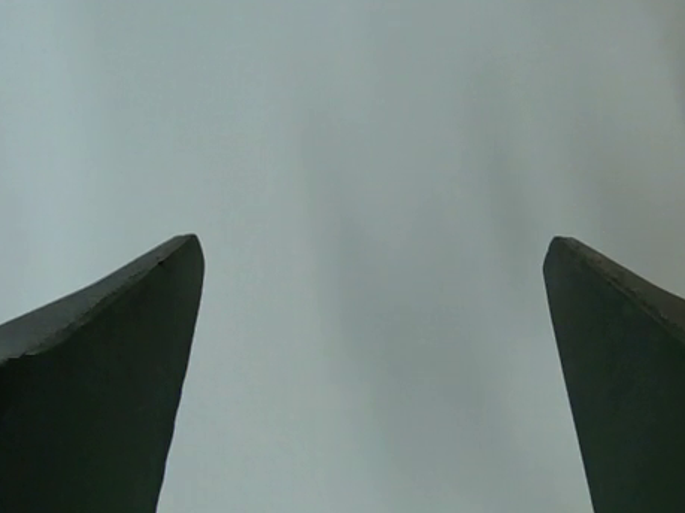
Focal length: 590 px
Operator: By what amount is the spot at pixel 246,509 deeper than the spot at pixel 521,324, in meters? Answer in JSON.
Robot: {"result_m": 0.06}
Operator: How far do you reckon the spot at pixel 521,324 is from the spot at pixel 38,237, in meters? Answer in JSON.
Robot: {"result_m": 0.43}
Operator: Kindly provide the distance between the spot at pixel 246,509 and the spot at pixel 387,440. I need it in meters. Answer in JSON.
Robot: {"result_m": 0.12}
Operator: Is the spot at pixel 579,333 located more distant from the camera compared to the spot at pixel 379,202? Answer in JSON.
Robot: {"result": false}
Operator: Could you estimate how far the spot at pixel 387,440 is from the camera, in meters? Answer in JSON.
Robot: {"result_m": 0.36}
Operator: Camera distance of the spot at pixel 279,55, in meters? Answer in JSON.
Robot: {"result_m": 0.44}
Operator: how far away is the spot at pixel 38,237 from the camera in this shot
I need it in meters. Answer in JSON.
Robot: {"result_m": 0.54}
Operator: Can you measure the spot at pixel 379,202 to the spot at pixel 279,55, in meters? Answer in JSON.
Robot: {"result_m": 0.15}
